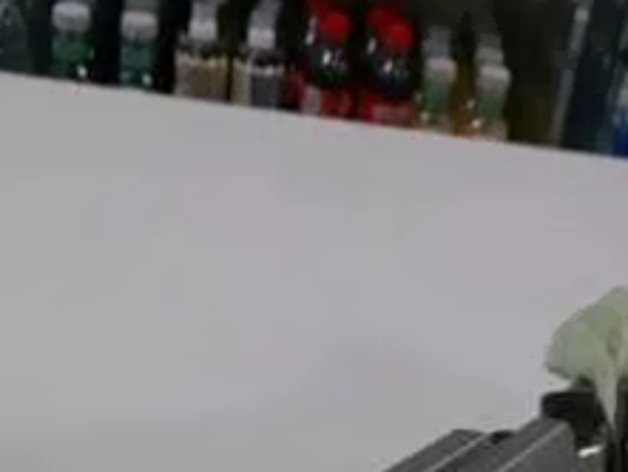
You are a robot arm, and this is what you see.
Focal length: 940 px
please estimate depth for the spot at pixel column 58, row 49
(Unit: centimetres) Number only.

117.2

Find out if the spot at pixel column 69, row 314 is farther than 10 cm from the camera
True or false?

True

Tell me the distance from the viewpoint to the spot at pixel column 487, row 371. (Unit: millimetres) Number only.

301

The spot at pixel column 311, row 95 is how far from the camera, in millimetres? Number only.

1181

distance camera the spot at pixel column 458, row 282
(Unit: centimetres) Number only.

34.1

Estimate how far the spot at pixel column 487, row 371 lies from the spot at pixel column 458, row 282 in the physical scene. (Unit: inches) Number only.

1.9

